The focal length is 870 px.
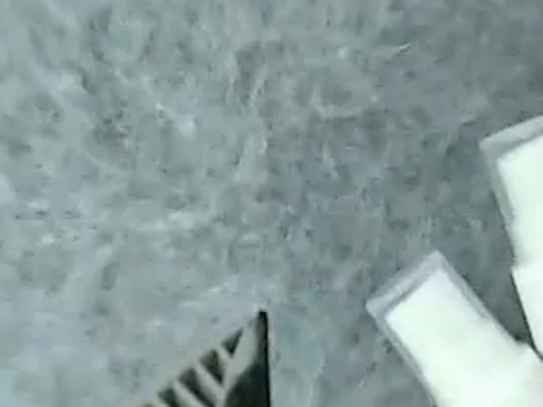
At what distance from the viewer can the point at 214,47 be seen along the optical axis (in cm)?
16.5

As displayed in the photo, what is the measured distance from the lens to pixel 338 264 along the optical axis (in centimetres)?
16.2

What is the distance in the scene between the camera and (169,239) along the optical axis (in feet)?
0.539

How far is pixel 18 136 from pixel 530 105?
95 millimetres

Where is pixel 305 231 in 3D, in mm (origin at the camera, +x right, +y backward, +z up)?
(6, -163, -5)

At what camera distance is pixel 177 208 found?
0.539ft

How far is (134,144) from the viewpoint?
0.543 ft

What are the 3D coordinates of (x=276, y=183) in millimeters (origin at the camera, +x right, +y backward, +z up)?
(1, -164, 4)

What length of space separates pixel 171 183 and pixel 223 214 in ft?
0.037

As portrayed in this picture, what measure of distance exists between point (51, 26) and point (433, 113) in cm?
7.2

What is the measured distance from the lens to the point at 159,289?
0.538 ft

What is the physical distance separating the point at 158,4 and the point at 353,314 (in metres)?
0.068

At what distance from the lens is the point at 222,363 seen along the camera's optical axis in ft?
0.389

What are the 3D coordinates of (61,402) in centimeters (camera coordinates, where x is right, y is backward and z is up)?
(-3.8, -16.4, -3.6)

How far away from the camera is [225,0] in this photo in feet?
0.542

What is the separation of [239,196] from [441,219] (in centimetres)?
3.8

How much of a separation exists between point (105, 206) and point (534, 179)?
7.8cm

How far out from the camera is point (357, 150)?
16.3 cm
